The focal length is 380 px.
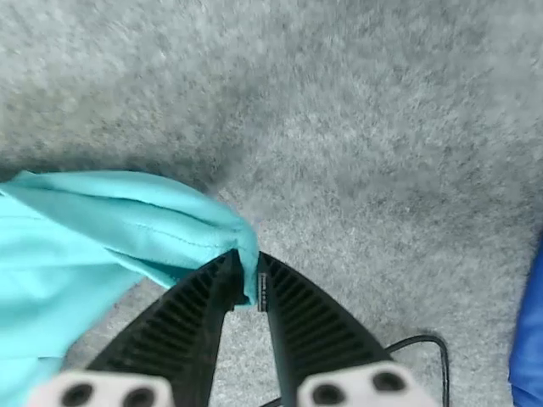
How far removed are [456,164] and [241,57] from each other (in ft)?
0.380

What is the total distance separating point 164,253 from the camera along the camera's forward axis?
0.176 meters

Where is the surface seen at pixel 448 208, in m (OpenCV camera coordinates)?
(0.093, 0.005, 0.198)

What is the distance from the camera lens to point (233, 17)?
0.566 feet

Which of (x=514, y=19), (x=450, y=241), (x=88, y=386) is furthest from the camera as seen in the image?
(x=450, y=241)

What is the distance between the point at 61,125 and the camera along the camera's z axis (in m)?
0.200

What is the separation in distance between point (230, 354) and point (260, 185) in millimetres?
122

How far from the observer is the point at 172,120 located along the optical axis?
194 mm

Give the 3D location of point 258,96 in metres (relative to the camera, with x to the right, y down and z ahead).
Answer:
(-0.004, -0.049, 0.185)

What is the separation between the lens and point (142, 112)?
0.635 feet

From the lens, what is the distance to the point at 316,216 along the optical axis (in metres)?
0.207

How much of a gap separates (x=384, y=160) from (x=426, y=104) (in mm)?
32

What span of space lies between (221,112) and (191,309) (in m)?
0.114

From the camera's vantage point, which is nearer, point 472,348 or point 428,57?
point 428,57

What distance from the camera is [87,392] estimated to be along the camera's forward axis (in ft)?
0.246

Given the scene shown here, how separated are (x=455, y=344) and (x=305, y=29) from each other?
0.648ft

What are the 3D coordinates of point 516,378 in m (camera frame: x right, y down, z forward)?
(0.144, 0.105, 0.222)

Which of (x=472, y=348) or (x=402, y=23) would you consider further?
(x=472, y=348)

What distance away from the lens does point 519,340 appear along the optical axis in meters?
0.216

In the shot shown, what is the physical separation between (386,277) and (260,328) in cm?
8.4

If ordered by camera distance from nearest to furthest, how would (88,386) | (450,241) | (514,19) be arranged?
(88,386) → (514,19) → (450,241)

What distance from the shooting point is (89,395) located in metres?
0.074

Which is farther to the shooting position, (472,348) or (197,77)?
(472,348)
